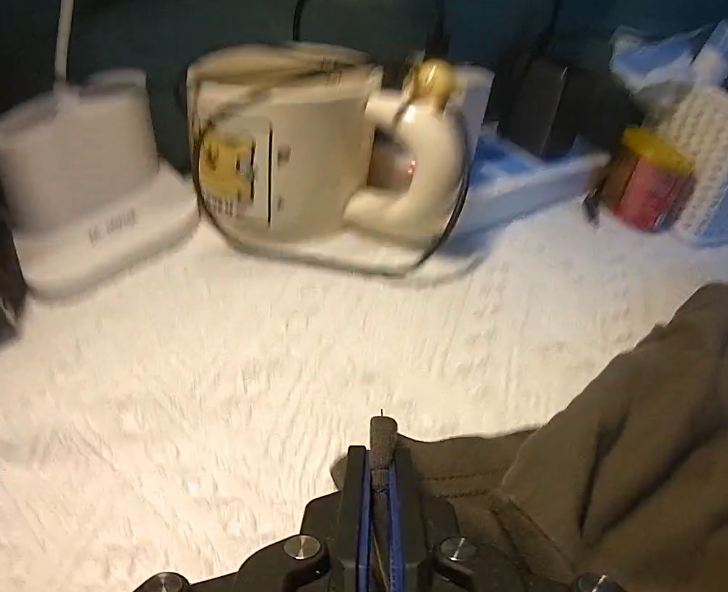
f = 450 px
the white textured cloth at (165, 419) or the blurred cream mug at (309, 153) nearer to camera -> The white textured cloth.
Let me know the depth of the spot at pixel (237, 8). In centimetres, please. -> 20.6cm.
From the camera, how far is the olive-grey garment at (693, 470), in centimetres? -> 11.1cm.
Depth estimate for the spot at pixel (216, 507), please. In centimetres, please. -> 12.3cm.
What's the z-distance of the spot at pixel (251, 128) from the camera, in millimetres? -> 173mm.
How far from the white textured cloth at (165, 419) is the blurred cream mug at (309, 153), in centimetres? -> 12.4cm.
